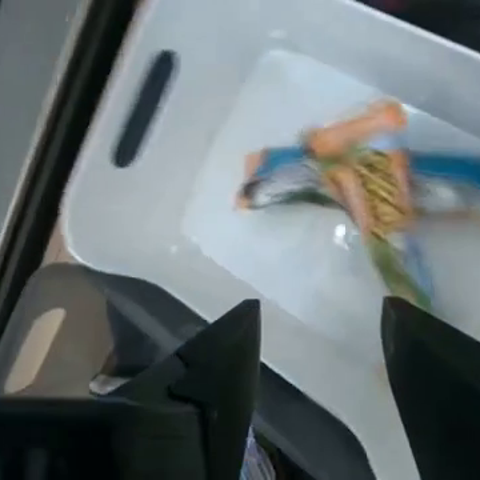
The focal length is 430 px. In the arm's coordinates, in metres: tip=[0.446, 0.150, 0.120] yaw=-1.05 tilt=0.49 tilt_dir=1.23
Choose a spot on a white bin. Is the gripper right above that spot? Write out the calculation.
White bin: at (188, 200)
Spot straight below the gripper: (380, 286)
Error right in the picture ≈ -0.104 m
Error up in the picture ≈ 0.047 m
Picture right, in the arm's axes = (cos(yaw), sin(yaw)) = (cos(-1.05), sin(-1.05)) = (0.498, -0.867)
Picture up, in the arm's axes = (-sin(yaw), cos(yaw)) = (0.867, 0.498)
Move = error right × picture right + error up × picture up = -0.104 × (0.498, -0.867) + 0.047 × (0.867, 0.498) = (-0.011, 0.114) m
New position = tip + move = (0.446, 0.150) + (-0.011, 0.114) = (0.435, 0.264) m
Length of the move = √((-0.011)² + 0.114²) = 0.115 m
Lined up (within 0.02 m)? 0.115 ≥ 0.02, so no
